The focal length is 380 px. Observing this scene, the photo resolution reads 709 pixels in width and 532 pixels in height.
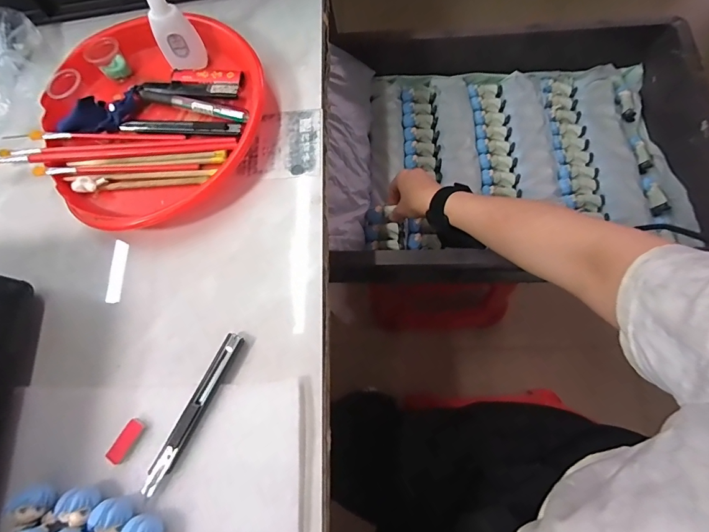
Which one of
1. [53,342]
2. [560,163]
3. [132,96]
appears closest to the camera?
[53,342]

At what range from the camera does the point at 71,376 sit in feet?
1.175

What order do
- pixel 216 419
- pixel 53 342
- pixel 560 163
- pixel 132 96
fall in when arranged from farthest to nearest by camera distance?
pixel 560 163 → pixel 132 96 → pixel 53 342 → pixel 216 419

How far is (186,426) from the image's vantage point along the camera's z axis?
321mm

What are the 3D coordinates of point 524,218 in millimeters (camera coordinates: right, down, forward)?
(166, -47, 365)

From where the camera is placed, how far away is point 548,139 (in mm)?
608

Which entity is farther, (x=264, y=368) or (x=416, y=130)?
(x=416, y=130)

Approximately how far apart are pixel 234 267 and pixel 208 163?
11.4 cm

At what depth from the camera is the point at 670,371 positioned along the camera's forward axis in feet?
0.786

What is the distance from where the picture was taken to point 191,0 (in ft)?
1.522

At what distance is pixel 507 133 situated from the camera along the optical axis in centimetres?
62.4

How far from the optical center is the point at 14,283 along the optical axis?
0.359 meters

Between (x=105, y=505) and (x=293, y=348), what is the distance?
0.177m

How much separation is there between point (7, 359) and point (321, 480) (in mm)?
295

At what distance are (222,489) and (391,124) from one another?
0.571 metres

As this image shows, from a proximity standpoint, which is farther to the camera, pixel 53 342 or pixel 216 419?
pixel 53 342

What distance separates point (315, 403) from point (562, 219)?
0.892 feet

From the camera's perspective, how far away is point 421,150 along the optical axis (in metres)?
0.643

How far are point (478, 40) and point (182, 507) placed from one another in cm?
74.7

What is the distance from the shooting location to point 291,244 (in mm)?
364

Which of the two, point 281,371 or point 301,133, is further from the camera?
point 301,133

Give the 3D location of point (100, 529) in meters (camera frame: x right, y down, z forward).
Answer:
(-0.184, 0.191, 0.290)

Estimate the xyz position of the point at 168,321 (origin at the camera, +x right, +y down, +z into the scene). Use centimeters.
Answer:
(-17.1, 5.0, 35.8)
